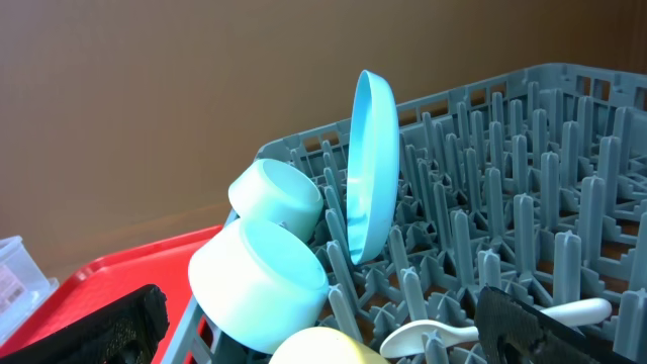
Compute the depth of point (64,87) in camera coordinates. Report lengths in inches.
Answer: 22.6in or so.
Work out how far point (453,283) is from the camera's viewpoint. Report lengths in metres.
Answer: Looks like 0.305m.
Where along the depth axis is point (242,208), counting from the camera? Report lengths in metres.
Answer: The camera is 0.362m from point (242,208).
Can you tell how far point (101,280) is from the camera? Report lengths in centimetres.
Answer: The camera is 51.8cm from point (101,280).
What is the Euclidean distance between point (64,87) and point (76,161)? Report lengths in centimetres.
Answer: About 14.1cm.
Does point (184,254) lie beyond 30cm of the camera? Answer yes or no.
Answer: yes
